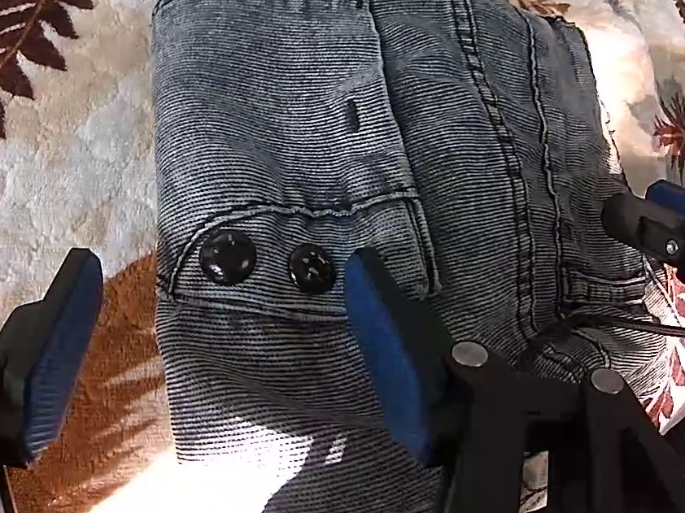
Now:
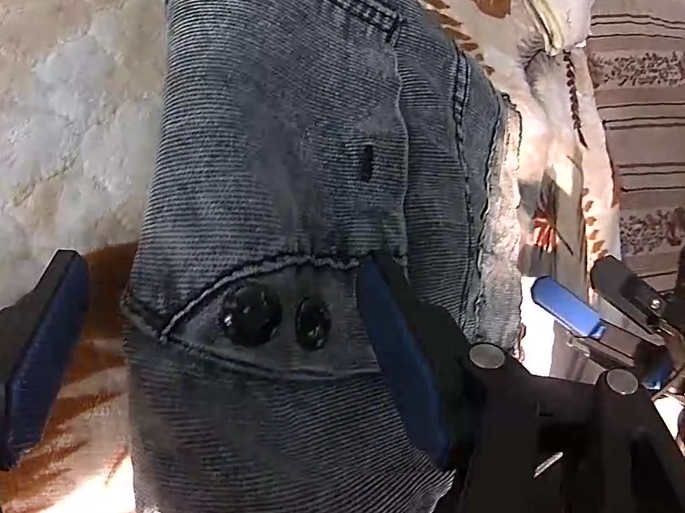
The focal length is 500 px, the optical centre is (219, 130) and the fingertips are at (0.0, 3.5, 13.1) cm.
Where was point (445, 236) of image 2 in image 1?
[463, 160]
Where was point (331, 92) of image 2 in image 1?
[305, 67]
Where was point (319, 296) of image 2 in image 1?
[318, 242]
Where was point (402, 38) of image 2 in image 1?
out of view
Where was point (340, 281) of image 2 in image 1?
[346, 227]
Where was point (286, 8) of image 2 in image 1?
[235, 13]
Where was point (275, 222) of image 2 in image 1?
[243, 178]
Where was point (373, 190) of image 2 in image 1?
[365, 137]
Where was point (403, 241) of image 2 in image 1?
[405, 174]
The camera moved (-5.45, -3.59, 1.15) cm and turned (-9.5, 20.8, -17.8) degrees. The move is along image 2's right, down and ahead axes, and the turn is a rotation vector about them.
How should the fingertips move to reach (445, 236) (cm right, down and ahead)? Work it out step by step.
Same point in image 1: (463, 160)
Lens distortion: significant, but it mostly cancels in the depth
With the camera's turn undone = (463, 160) rotated by (9.5, -20.8, 17.8) degrees = (260, 118)
Parallax in x = 260 - 445 = -185 px
Pixels from centre = 260 - 219 = 41 px
Depth = (focal length * move right - pixels from centre * move ahead) / parallax = (500 * (-5.45) - 41 * 1.15) / (-185) = (-2725 - 47.15) / (-185) = -2772.15 / (-185) = 15.0 cm
Right of the camera ~ 7.4 cm
Down from the camera ~ 3.5 cm
Offset = (right, down, depth) - fingertips = (7.4, 3.5, 15.0) - (0.0, 3.5, 13.1) = (7.4, 0.0, 1.9) cm
Is that point where the fingertips would close? no
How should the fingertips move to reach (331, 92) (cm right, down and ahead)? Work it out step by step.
Same point in image 1: (305, 67)
Lens distortion: small
With the camera's turn undone = (305, 67) rotated by (9.5, -20.8, 17.8) degrees = (153, -17)
Parallax in x = 153 - 331 = -178 px
Pixels from centre = 153 - 219 = -66 px
Depth = (focal length * move right - pixels from centre * move ahead) / parallax = (500 * (-5.45) - (-66) * 1.15) / (-178) = (-2725 - (-75.9)) / (-178) = -2649.1 / (-178) = 14.9 cm
Right of the camera = (x - centre x) * depth / focal length = (331 - 219) * 14.9 / 500 = 3.3 cm
Down from the camera = (y - centre y) * depth / focal length = (92 - 130) * 14.9 / 500 = -1.1 cm
Offset = (right, down, depth) - fingertips = (3.3, -1.1, 14.9) - (0.0, 3.5, 13.1) = (3.3, -4.6, 1.8) cm
Is that point where the fingertips would close? no
